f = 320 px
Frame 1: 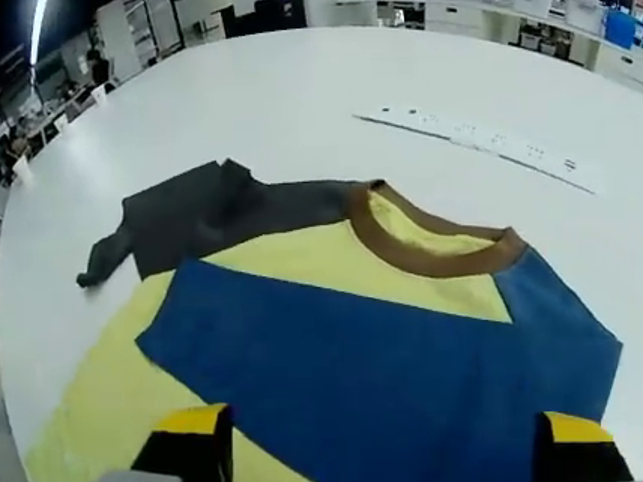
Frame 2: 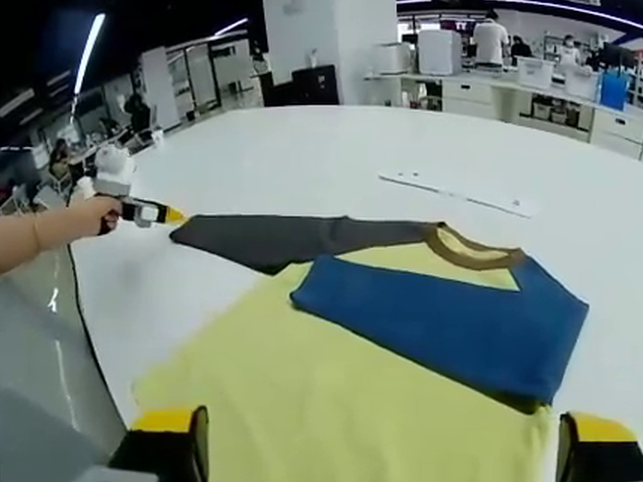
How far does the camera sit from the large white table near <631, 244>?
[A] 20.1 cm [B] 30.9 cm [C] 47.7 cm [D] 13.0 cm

[B]

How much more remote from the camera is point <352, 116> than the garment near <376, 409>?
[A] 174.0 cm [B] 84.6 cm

[B]

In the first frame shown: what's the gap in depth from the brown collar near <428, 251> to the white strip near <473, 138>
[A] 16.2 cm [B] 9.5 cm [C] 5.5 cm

[B]

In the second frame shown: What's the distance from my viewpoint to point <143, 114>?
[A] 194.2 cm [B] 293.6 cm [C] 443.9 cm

[C]

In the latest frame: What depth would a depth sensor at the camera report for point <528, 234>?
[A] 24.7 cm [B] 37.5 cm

[B]

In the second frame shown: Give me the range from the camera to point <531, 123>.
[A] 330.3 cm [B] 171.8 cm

[A]

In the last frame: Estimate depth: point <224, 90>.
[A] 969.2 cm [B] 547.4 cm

[B]

